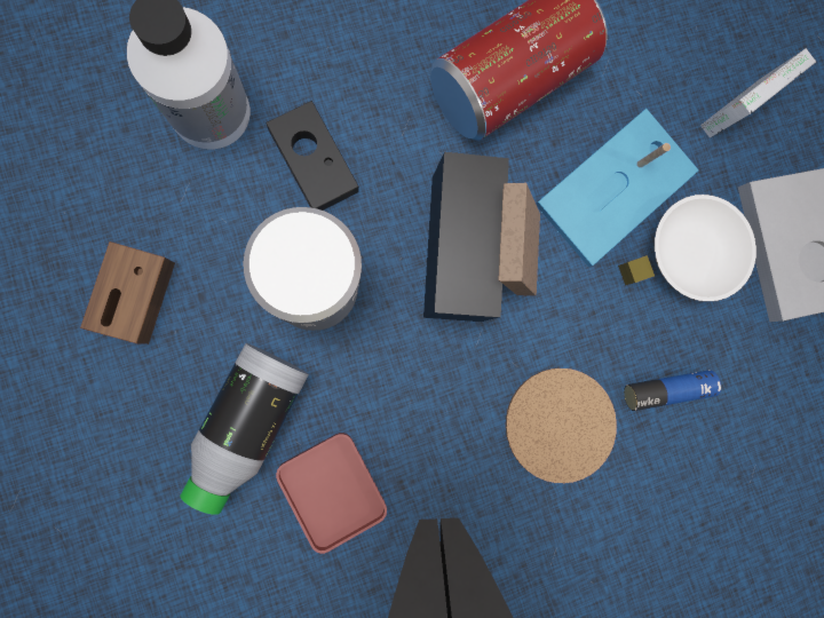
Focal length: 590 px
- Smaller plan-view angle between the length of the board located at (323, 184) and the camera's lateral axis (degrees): 61
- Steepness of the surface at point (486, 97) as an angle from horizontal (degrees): 30
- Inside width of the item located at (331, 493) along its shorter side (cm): 5.7
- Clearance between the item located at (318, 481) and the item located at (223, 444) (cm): 1.4
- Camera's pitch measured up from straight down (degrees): 8
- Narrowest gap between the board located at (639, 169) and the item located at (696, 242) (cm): 1.1
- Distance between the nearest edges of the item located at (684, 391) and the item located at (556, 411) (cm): 1.2
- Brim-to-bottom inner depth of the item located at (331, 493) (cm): 0.8
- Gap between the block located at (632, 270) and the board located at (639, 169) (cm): 1.5
